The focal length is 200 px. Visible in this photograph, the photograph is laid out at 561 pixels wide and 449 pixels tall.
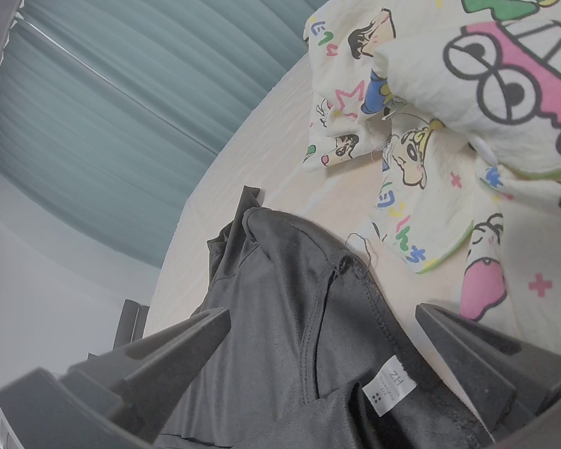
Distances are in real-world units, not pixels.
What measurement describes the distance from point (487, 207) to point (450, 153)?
28mm

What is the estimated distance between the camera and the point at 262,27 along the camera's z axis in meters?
0.931

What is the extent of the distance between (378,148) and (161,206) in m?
1.953

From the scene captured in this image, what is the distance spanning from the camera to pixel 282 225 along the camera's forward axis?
197 millimetres

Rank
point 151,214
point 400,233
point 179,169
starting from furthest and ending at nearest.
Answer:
point 151,214 → point 179,169 → point 400,233

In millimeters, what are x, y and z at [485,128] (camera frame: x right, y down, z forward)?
(53, -25, 33)

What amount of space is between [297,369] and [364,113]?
0.174 meters

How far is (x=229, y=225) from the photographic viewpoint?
0.334m

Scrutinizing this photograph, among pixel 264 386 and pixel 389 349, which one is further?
pixel 264 386

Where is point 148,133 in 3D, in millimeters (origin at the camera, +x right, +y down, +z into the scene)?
(-972, -621, 1280)

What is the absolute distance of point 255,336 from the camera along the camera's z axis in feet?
0.599

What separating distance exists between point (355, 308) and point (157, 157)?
1.719 meters

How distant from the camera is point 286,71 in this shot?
112.1 cm

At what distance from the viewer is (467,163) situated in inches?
2.56

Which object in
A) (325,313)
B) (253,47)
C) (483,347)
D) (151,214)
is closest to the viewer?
(483,347)

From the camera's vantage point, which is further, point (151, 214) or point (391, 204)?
point (151, 214)

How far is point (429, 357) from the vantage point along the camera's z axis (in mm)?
75

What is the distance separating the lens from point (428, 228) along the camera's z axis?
74 mm

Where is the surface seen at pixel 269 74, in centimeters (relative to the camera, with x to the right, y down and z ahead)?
(-10.3, -95.2, 112.2)

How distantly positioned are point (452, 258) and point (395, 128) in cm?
8.4

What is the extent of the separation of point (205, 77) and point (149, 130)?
556 millimetres

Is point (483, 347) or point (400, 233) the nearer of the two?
point (483, 347)

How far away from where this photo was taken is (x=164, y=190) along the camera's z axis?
1.619m
